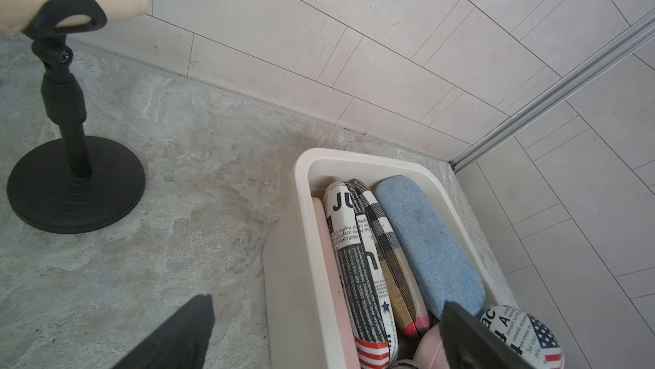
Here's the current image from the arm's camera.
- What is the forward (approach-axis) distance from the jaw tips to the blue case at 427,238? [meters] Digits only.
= 0.164
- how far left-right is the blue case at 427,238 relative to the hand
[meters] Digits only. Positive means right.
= 0.113
